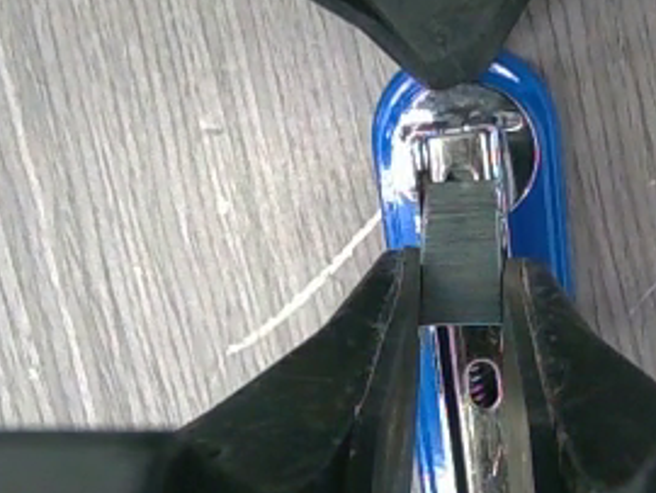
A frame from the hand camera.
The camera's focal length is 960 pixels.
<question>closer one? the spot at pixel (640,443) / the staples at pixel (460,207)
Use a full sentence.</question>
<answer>Weighing the spot at pixel (640,443) against the staples at pixel (460,207) for camera distance, the nearer is the spot at pixel (640,443).</answer>
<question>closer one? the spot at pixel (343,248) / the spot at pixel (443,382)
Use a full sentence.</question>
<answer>Weighing the spot at pixel (343,248) against the spot at pixel (443,382) for camera distance, the nearer is the spot at pixel (443,382).</answer>
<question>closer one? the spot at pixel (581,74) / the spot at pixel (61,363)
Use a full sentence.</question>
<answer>Weighing the spot at pixel (581,74) against the spot at pixel (61,363) for camera distance, the nearer is the spot at pixel (581,74).</answer>
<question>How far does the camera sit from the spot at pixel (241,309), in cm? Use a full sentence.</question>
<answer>The distance between the camera and the spot at pixel (241,309) comes out to 20.6 cm.</answer>
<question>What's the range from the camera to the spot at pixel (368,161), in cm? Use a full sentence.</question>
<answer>The spot at pixel (368,161) appears at a camera distance of 19.6 cm.</answer>
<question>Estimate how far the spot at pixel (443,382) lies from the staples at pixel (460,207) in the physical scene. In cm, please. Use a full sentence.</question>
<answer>The distance separating the staples at pixel (460,207) and the spot at pixel (443,382) is roughly 3.2 cm.</answer>
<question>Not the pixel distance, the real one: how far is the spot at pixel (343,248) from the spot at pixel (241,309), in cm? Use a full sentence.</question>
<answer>Measured in 3D, the distance from the spot at pixel (343,248) to the spot at pixel (241,309) is 2.5 cm.</answer>
